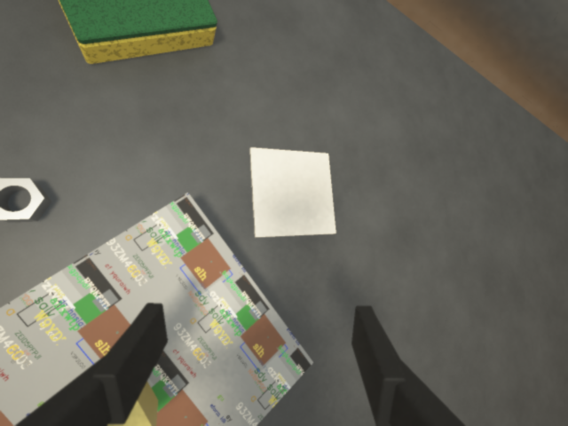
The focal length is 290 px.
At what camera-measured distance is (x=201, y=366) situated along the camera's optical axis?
18.2cm

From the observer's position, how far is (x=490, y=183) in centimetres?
37.1

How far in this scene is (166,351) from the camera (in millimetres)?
176

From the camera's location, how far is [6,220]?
176 millimetres

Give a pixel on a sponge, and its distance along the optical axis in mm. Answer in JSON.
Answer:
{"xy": [138, 27], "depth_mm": 206}

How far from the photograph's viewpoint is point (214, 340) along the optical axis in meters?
0.187

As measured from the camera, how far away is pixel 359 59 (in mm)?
320

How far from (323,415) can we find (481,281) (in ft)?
0.781

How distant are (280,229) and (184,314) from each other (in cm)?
10.3

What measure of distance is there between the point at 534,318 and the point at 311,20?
1.464 feet

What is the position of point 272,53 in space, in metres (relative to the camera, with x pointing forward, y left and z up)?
(0.278, 0.012, 0.155)

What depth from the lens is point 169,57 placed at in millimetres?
239

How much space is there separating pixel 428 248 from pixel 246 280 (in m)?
0.216

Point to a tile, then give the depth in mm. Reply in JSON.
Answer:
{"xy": [291, 193], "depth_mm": 259}

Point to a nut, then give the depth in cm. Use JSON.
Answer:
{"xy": [35, 206], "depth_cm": 17.9}

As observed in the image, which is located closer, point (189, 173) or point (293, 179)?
point (189, 173)

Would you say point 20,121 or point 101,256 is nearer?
point 101,256

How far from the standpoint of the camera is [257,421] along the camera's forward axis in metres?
0.189

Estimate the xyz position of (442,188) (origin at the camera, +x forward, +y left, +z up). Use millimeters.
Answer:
(336, -186, 29)

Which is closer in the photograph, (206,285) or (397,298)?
(206,285)

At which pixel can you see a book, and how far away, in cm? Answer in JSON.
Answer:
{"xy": [205, 320], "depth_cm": 18.7}
